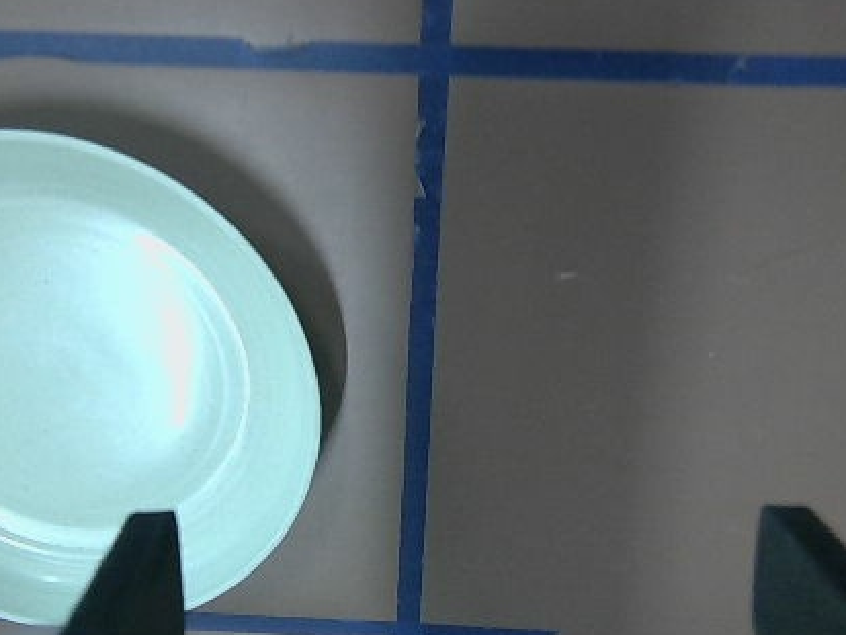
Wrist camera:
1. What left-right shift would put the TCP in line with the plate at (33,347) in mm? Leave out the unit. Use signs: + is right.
-150
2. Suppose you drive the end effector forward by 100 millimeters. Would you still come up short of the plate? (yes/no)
Yes.
